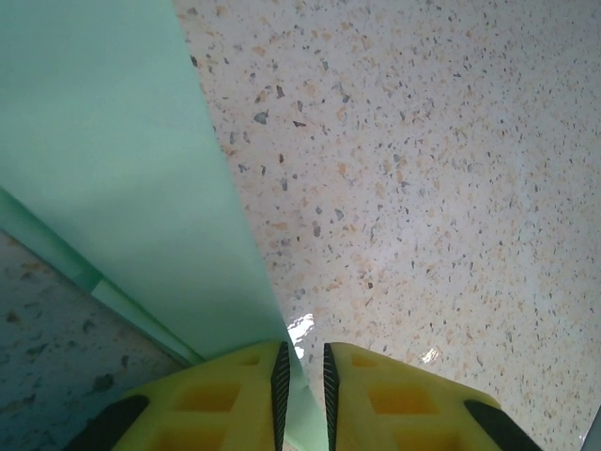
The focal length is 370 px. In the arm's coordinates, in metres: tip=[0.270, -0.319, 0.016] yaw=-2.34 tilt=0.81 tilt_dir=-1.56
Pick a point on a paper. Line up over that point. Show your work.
Paper: pixel (111, 159)
Going straight down, the gripper lands at: (290, 353)
Error right in the image ≈ -0.045 m
Error up in the image ≈ 0.047 m
Image right, in the arm's axes = (cos(yaw), sin(yaw)) = (cos(-2.34), sin(-2.34)) = (-0.696, -0.718)
Image up, in the arm's axes = (-sin(yaw), cos(yaw)) = (0.718, -0.696)
Move = error right * image right + error up * image up = -0.045 * (-0.696, -0.718) + 0.047 * (0.718, -0.696) = (0.065, 0.000) m
Goal = tip + move = (0.270, -0.319) + (0.065, 0.000) = (0.335, -0.319) m
Length of the move = sqrt(0.065^2 + 0.000^2) = 0.065 m
Already lined up (within 0.02 m)? 0.065 >= 0.02, so no
